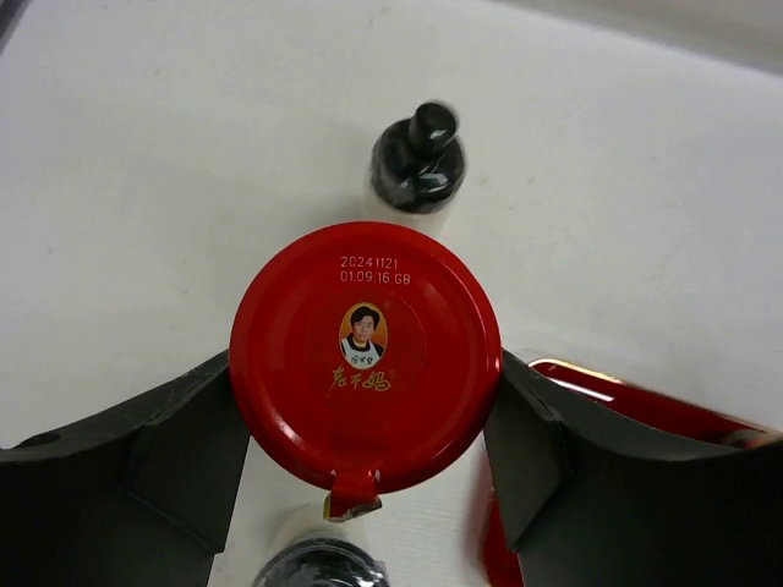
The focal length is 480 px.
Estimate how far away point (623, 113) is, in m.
0.46
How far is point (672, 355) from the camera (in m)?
0.39
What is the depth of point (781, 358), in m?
0.40
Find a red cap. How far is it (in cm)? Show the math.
Location: (365, 347)
Edge pixels: (245, 420), (485, 295)
Apparent size = sqrt((485 - 245)**2 + (420 - 295)**2) = 271 px
True size ~ 6.5 cm
Distance = focal length * true size / apparent size = 480 * 6.5 / 271 = 11.5 cm
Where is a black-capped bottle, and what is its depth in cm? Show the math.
Location: (417, 164)
Edge pixels: (372, 153), (463, 176)
Apparent size = sqrt((463 - 372)**2 + (176 - 153)**2) = 94 px
True size ~ 5.7 cm
Distance = focal length * true size / apparent size = 480 * 5.7 / 94 = 29.1 cm
